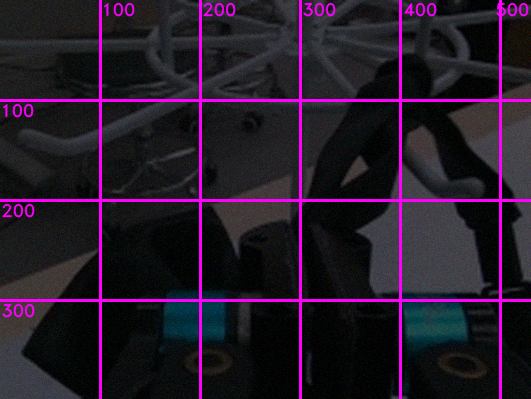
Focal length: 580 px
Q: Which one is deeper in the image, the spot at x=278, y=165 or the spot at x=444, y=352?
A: It's the spot at x=278, y=165.
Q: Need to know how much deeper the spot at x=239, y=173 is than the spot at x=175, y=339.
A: About 160.8 cm further away.
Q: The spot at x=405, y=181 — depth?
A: Close to 49.1 cm.
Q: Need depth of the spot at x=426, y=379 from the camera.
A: Approximately 6.8 cm.
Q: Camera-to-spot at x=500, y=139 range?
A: Roughly 55.2 cm.
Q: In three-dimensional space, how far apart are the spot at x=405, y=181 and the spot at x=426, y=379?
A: Around 43.5 cm.
